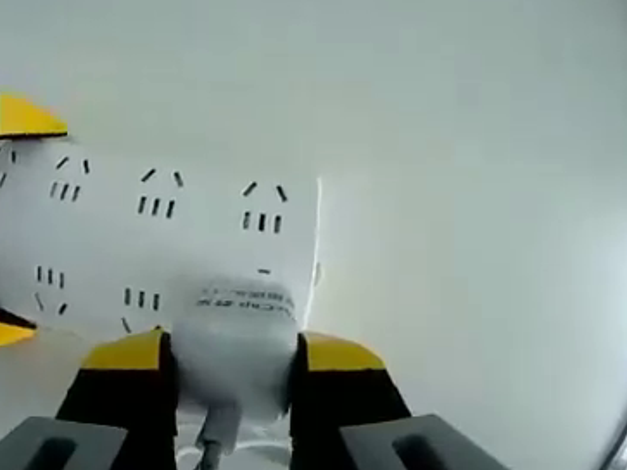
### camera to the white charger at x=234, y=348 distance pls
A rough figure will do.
Roughly 10 cm.

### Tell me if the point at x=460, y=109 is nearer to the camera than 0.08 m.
no

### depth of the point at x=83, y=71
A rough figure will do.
I'd say 16 cm.

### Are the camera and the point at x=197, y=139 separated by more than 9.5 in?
no

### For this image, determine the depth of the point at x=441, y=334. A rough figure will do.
Roughly 19 cm.

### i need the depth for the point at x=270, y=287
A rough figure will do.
Looks like 14 cm.

